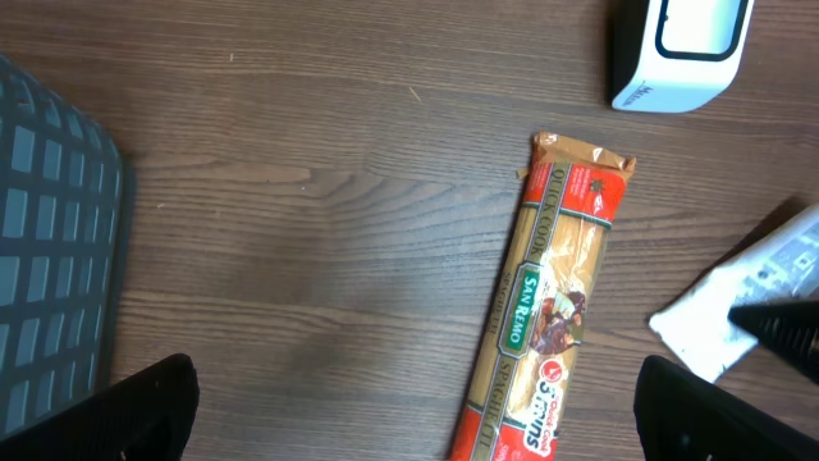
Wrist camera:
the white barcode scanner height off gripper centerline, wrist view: Up 6.7 cm
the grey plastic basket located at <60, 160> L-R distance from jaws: Left 22.7 cm
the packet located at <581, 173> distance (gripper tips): 31.4 cm
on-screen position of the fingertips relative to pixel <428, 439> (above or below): Above
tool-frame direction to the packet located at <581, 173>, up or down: Down
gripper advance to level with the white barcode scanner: 31.2 cm
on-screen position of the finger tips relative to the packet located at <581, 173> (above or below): Below
